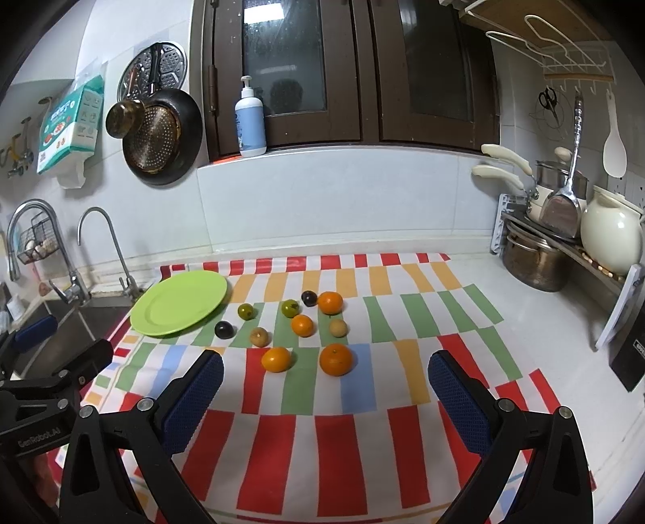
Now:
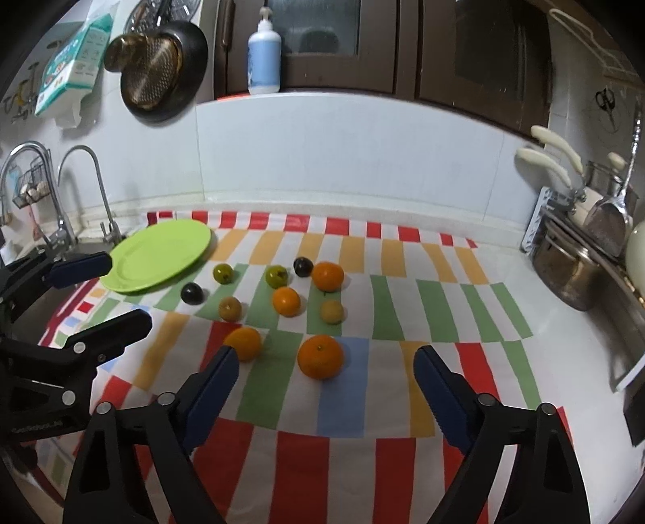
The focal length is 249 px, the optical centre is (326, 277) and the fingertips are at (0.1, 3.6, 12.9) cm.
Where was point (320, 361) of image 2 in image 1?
[336, 361]
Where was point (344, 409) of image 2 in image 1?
[360, 393]
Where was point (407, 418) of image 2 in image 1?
[408, 393]
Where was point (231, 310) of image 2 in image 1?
[261, 337]
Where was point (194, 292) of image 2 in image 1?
[226, 329]
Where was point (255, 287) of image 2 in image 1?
[274, 319]
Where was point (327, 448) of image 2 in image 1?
[352, 422]
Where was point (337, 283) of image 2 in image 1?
[338, 307]
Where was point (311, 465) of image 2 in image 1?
[343, 436]
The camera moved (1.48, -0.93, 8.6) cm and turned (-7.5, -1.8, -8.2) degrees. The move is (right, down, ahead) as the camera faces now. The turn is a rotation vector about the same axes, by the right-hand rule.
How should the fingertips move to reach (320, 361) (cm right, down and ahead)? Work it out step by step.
Match in image 1: (336, 361)
Lens distortion: small
Without the rotation = (336, 361) rotated by (7.5, 1.8, 8.2) degrees = (334, 327)
Disparity in y = 327 - 361 = -34 px
Pixels from centre = 327 - 277 = 50 px
Depth = (focal length × move down - pixels from centre × move ahead) / disparity = (249 × (-0.93) - 50 × 8.6) / (-34) = (-231.57 - 430) / (-34) = -661.57 / (-34) = 19.5 cm
Right of the camera ≈ -0.5 cm
Down from the camera ≈ 6.9 cm
Offset = (right, down, depth) - fingertips = (-0.5, 6.9, 19.5) - (0.1, 3.6, 12.9) = (-0.6, 3.3, 6.6) cm
Between the fingers? no
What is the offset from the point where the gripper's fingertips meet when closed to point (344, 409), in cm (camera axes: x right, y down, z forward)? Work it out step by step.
Match in image 1: (360, 393)
Lens distortion: significant, but it mostly cancels in the depth
Without the rotation = (360, 393) rotated by (7.5, 1.8, 8.2) degrees = (352, 360)
Disparity in y = 360 - 409 = -49 px
Pixels from centre = 360 - 277 = 83 px
Depth = (focal length × move down - pixels from centre × move ahead) / disparity = (249 × (-0.93) - 83 × 8.6) / (-49) = (-231.57 - 713.8) / (-49) = -945.37 / (-49) = 19.3 cm
Right of the camera ≈ 1.6 cm
Down from the camera ≈ 11.4 cm
Offset = (right, down, depth) - fingertips = (1.6, 11.4, 19.3) - (0.1, 3.6, 12.9) = (1.5, 7.8, 6.4) cm
Between the fingers? no
